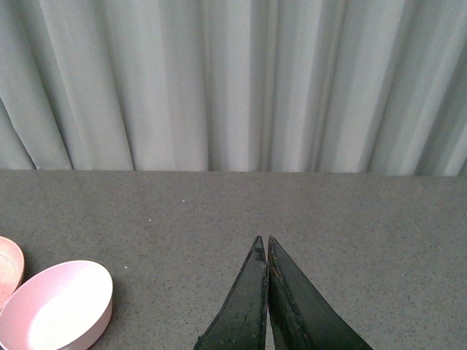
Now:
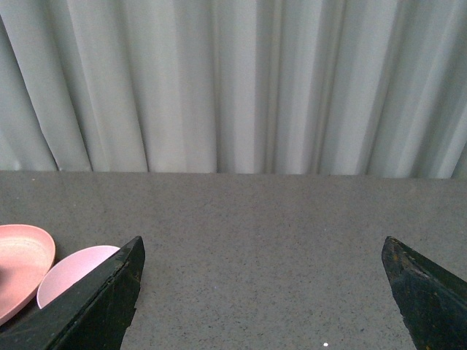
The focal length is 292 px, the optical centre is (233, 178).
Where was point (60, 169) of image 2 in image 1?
[37, 168]
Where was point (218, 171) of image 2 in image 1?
[210, 169]
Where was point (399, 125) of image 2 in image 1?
[405, 119]
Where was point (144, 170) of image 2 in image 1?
[130, 169]
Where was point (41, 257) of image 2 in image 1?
[8, 272]
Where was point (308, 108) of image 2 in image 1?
[307, 101]
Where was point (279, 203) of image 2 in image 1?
[276, 206]
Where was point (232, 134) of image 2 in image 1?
[225, 129]
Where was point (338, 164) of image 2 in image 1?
[338, 161]
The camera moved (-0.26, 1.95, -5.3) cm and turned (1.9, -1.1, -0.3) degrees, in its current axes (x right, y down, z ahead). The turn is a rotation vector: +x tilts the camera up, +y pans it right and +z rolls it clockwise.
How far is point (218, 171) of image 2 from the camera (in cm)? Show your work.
Same point in image 1: (210, 169)
Lens distortion: small
With the camera's turn undone = (210, 169) rotated by (-1.9, 1.1, 0.3) degrees = (216, 179)
Disparity in y = 179 − 171 = 8 px, too small to triangulate
Estimated depth ≈ 75.2 cm
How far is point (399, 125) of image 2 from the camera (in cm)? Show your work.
Same point in image 1: (405, 119)
Lens distortion: small
With the camera's turn undone = (405, 119) rotated by (-1.9, 1.1, 0.3) degrees = (412, 129)
Disparity in x = 412 − 399 = 13 px
Pixels from centre = 412 − 233 = 179 px
Depth = (focal length × move right − pixels from centre × move ahead) ÷ disparity = (292 × (-0.26) − 179 × (-5.3)) ÷ 13 = (-75.92 − (-948.7)) ÷ 13 = 872.78 ÷ 13 = 67.1 cm
